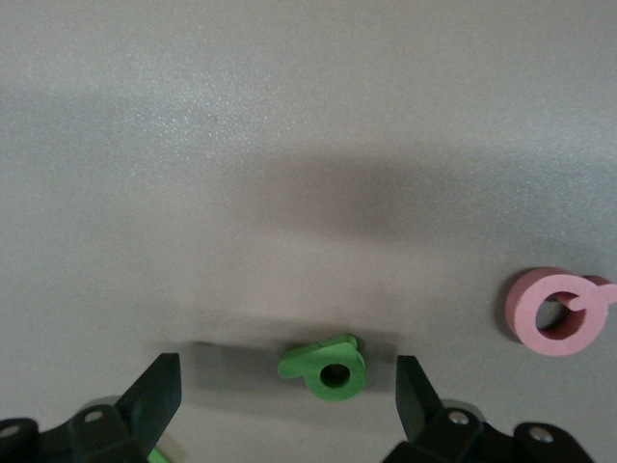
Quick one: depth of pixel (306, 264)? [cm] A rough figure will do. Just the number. 15
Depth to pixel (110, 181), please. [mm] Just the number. 144
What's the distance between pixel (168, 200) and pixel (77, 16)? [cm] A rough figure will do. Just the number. 7
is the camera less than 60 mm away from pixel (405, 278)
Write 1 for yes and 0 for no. 0
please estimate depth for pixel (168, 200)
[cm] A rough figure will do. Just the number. 14
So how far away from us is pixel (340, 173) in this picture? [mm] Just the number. 139
